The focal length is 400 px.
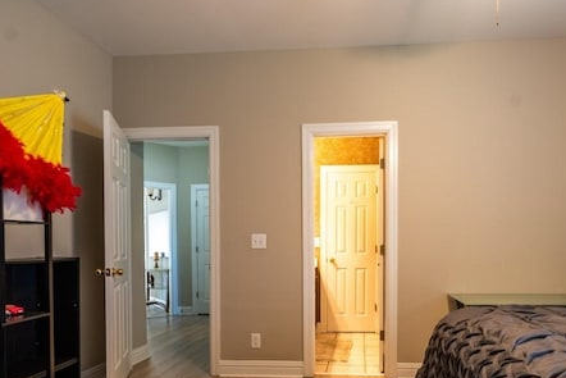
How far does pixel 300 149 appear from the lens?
3.34 meters

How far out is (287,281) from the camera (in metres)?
3.30

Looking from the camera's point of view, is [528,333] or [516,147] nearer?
[528,333]

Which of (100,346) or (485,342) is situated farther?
(100,346)

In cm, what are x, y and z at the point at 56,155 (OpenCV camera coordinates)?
(-103, -15, 191)

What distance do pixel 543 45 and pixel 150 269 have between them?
19.3 ft

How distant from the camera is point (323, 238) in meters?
4.80

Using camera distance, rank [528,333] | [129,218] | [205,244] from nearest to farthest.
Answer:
1. [528,333]
2. [129,218]
3. [205,244]

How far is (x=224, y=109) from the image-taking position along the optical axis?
344 cm

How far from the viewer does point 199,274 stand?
5993mm

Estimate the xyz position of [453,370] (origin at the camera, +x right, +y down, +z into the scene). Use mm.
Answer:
(720, 766, 1629)

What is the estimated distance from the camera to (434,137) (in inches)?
126

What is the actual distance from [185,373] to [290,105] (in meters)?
2.42

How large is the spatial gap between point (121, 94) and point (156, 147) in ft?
7.63

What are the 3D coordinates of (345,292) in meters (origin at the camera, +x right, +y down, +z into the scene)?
(0.75, 1.25, 4.75)

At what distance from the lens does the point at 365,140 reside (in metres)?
4.95

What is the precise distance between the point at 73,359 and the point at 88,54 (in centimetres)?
224

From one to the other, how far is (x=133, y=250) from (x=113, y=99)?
4.38 ft

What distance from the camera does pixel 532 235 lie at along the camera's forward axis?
306 centimetres

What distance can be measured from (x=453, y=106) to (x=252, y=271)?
6.84ft

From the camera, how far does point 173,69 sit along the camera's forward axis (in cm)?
351

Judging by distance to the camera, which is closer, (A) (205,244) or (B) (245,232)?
(B) (245,232)

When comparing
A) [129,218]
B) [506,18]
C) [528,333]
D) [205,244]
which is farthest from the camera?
[205,244]
